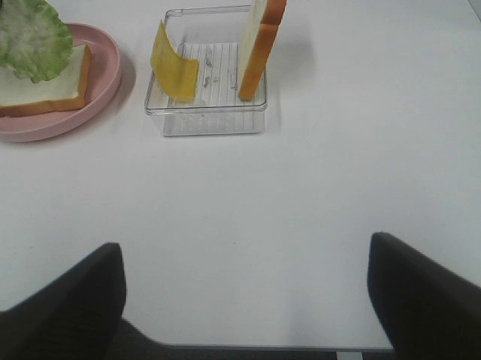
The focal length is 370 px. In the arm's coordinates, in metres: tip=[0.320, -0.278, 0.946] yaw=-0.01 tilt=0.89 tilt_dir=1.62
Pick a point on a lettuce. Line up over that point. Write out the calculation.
Lettuce: at (35, 40)
Spot straight below the gripper: (253, 337)
Error right in the picture: about -0.243 m
Error up in the picture: about 0.311 m
Picture right, in the arm's axes = (cos(yaw), sin(yaw)) = (cos(-0.01), sin(-0.01)) = (1.000, -0.010)
Picture up, in the arm's axes = (-sin(yaw), cos(yaw)) = (0.010, 1.000)
Move = error right * picture right + error up * picture up = -0.243 * (1.000, -0.010) + 0.311 * (0.010, 1.000) = (-0.240, 0.313) m
Target = tip + move = (0.320, -0.278) + (-0.240, 0.313) = (0.080, 0.035) m
Length of the move = sqrt((-0.240)^2 + 0.313^2) = 0.394 m
Lined up already (within 0.02 m)? 0.394 >= 0.02, so no
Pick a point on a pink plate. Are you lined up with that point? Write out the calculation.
Pink plate: at (39, 127)
Spot straight below the gripper: (253, 337)
Error right in the picture: about -0.255 m
Error up in the picture: about 0.238 m
Picture right, in the arm's axes = (cos(yaw), sin(yaw)) = (cos(-0.01), sin(-0.01)) = (1.000, -0.010)
Picture up, in the arm's axes = (-sin(yaw), cos(yaw)) = (0.010, 1.000)
Move = error right * picture right + error up * picture up = -0.255 * (1.000, -0.010) + 0.238 * (0.010, 1.000) = (-0.253, 0.241) m
Target = tip + move = (0.320, -0.278) + (-0.253, 0.241) = (0.067, -0.037) m
Length of the move = sqrt((-0.253)^2 + 0.241^2) = 0.349 m
Lined up (within 0.02 m)? 0.349 >= 0.02, so no
